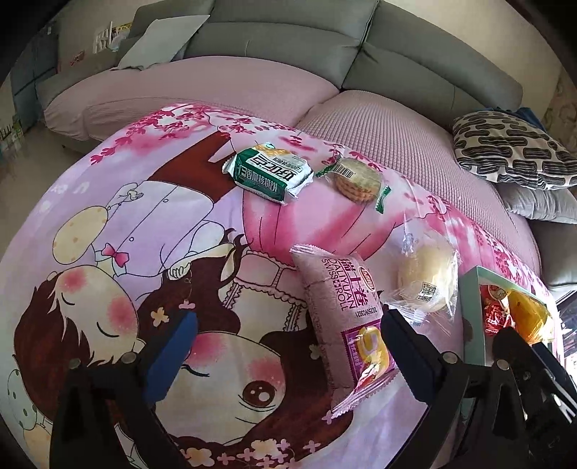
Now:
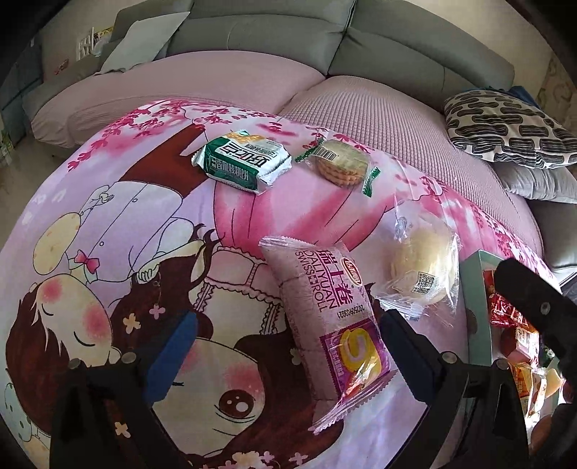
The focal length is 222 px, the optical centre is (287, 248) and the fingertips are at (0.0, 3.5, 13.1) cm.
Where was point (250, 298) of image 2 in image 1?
[275, 298]
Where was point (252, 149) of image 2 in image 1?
[279, 162]
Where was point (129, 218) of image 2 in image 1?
[160, 217]
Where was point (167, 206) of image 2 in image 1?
[198, 209]
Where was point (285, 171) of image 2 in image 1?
[306, 185]
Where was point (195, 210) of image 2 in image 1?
[225, 215]
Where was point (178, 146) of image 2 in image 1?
[205, 152]
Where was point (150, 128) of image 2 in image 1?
[175, 131]
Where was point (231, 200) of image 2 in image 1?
[259, 209]
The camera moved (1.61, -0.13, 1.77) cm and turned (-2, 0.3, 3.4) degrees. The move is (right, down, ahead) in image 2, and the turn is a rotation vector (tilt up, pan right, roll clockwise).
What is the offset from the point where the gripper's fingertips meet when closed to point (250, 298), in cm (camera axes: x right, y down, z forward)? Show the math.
Same point in image 1: (275, 298)
Lens distortion: small
With the camera's turn undone = (275, 298) rotated by (2, -0.3, -3.4) degrees = (277, 291)
Disparity in x = 277 − 250 = 27 px
Pixels from centre = 277 − 287 = -10 px
Depth = (focal length × move right − pixels from centre × move ahead) ÷ disparity = (222 × 1.61 − (-10) × 1.77) ÷ 27 = (357.42 − (-17.7)) ÷ 27 = 375.12 ÷ 27 = 13.9 cm
Right of the camera = (x − centre x) × depth ÷ focal length = (250 − 287) × 13.9 ÷ 222 = -2.3 cm
Down from the camera = (y − centre y) × depth ÷ focal length = (298 − 248) × 13.9 ÷ 222 = 3.1 cm
Offset = (right, down, depth) − fingertips = (-2.3, 3.1, 13.9) − (0.0, 3.5, 13.1) = (-2.3, -0.4, 0.8) cm
Between the fingers? maybe
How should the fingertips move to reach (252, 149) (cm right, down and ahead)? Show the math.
Same point in image 1: (279, 162)
Lens distortion: too large to triangulate
Depth by eye ≈ 16.8 cm
Right of the camera ≈ -2.9 cm
Down from the camera ≈ -8.2 cm
Offset = (right, down, depth) − fingertips = (-2.9, -8.2, 16.8) − (0.0, 3.5, 13.1) = (-2.9, -11.7, 3.7) cm
Between the fingers? no
